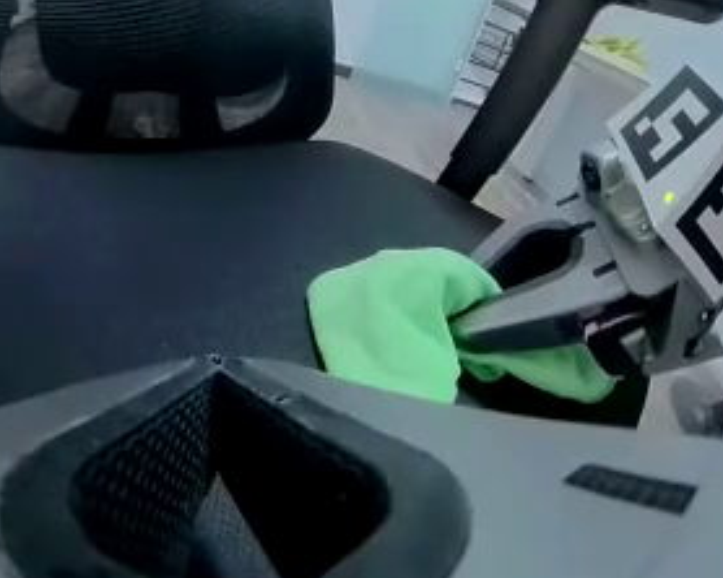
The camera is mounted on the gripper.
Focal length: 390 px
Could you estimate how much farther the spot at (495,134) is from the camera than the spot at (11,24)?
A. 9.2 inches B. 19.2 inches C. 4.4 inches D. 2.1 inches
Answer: A
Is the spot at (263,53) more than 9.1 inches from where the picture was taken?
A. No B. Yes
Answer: B
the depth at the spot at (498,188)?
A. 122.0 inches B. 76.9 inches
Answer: B
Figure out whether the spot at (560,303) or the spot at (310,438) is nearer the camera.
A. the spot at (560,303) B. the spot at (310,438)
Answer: B
